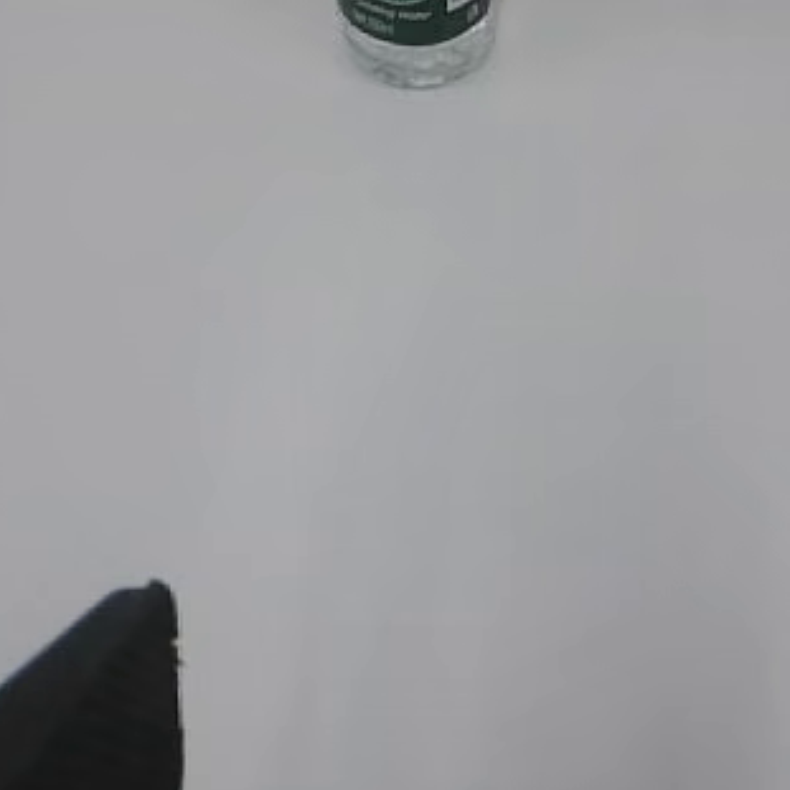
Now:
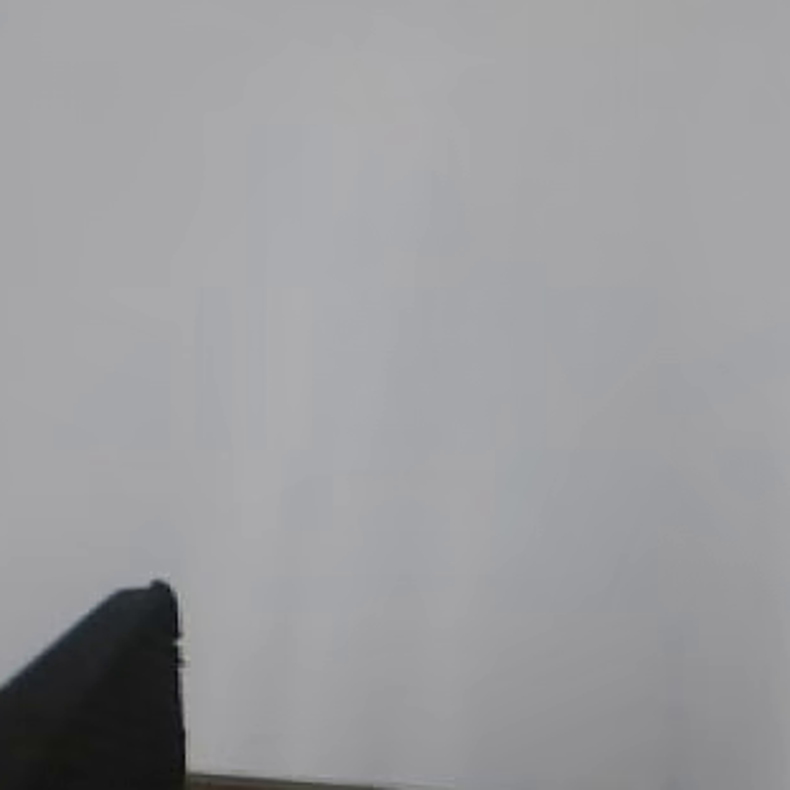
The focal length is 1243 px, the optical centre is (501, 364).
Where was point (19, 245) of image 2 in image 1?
[28, 443]
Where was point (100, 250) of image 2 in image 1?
[107, 449]
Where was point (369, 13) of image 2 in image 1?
[373, 217]
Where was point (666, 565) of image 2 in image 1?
[657, 781]
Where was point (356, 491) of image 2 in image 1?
[351, 700]
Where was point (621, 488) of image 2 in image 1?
[612, 700]
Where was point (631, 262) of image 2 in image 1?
[622, 467]
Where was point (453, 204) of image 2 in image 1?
[450, 406]
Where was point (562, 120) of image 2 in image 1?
[557, 324]
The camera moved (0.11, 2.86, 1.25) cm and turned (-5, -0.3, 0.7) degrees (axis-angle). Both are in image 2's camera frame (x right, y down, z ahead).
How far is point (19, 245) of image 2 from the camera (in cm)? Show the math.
Match in image 1: (28, 443)
Lens distortion: small
With the camera's turn undone = (28, 443) rotated by (5, 0.3, -0.7) degrees = (37, 340)
Disparity in y = 340 - 245 = 95 px
Pixels from centre = 340 - 364 = -24 px
Depth = (focal length · move down - pixels from centre · move ahead) / disparity = (1243 · 2.86 - (-24) · 1.25) / 95 = (3554.98 - (-30)) / 95 = 3584.98 / 95 = 37.7 cm
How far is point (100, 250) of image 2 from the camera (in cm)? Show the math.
Match in image 1: (107, 449)
Lens distortion: small
With the camera's turn undone = (107, 449) rotated by (5, 0.3, -0.7) degrees = (115, 345)
Disparity in y = 345 - 250 = 95 px
Pixels from centre = 345 - 364 = -19 px
Depth = (focal length · move down - pixels from centre · move ahead) / disparity = (1243 · 2.86 - (-19) · 1.25) / 95 = (3554.98 - (-23.75)) / 95 = 3578.73 / 95 = 37.7 cm
